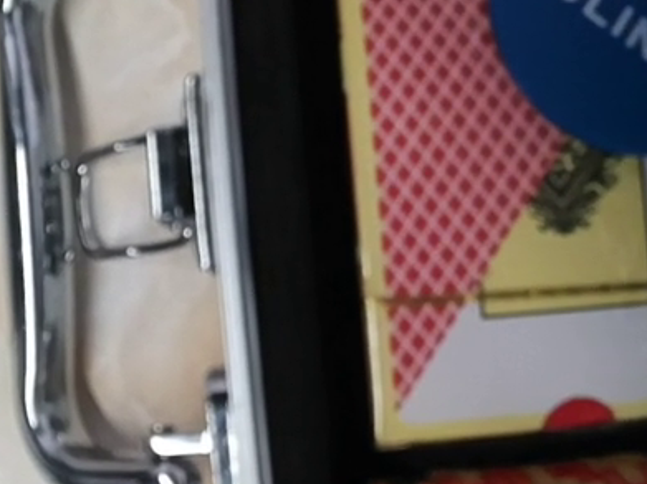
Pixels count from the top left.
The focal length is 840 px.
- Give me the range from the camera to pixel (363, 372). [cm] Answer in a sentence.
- Seen from the camera, pixel (363, 372) lies at a depth of 12.7cm.
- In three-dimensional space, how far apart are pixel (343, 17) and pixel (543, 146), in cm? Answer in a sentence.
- The estimated distance from pixel (543, 146) to pixel (343, 17) is 3.7cm.
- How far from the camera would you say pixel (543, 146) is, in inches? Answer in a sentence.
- Pixel (543, 146) appears at a camera distance of 5.1in.
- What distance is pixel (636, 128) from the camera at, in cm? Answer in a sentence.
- Along the camera's viewing axis, pixel (636, 128) is 12.8cm out.
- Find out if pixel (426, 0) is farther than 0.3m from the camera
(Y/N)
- N
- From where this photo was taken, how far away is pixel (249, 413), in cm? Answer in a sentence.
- Pixel (249, 413) sits 11.7cm from the camera.
